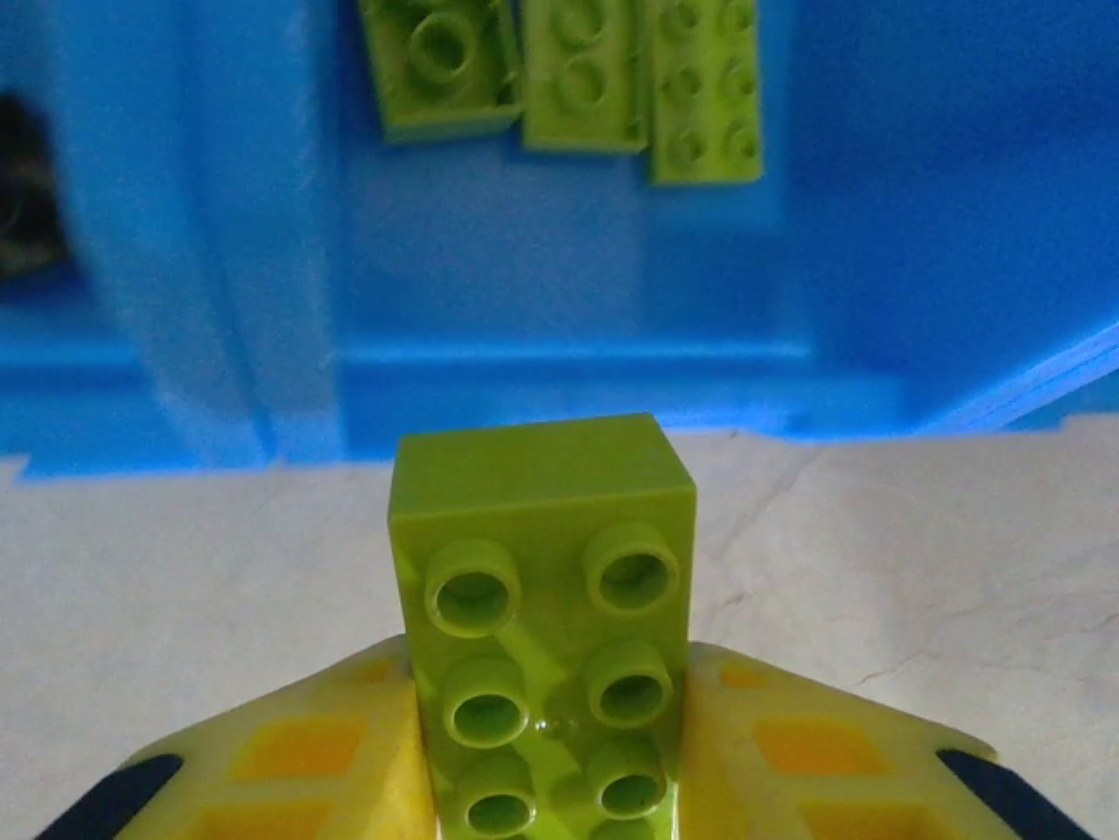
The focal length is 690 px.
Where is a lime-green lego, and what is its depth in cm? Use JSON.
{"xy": [542, 538], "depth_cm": 7.5}
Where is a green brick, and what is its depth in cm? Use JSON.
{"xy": [705, 39], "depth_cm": 17.8}
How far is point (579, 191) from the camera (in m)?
0.184
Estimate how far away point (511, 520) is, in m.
0.074
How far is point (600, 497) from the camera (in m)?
0.074
